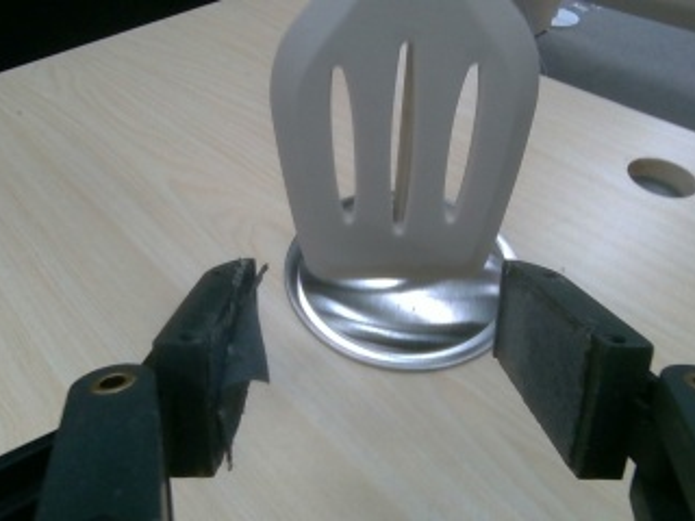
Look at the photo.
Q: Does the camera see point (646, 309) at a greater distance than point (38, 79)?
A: No.
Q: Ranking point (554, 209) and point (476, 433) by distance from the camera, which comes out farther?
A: Point (554, 209).
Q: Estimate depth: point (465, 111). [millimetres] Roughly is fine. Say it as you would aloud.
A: Four hundred twenty-six millimetres.
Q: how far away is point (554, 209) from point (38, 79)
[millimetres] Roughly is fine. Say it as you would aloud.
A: Four hundred ninety-six millimetres.
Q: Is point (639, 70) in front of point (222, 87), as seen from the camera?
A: No.
